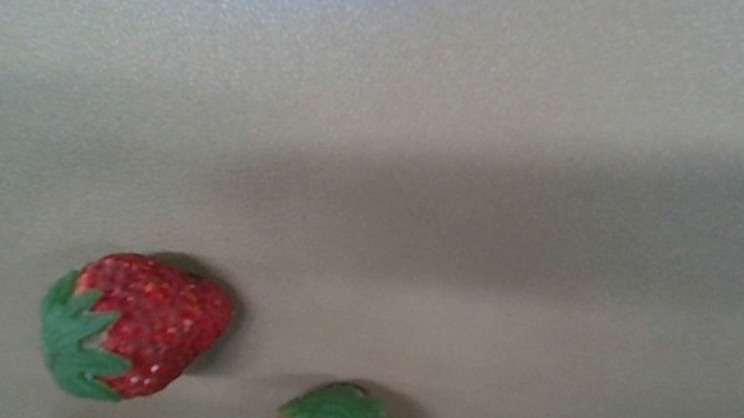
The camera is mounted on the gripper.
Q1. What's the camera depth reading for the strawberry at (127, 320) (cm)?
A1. Its depth is about 12.4 centimetres.

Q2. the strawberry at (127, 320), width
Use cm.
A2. Somewhere near 3.8 centimetres.

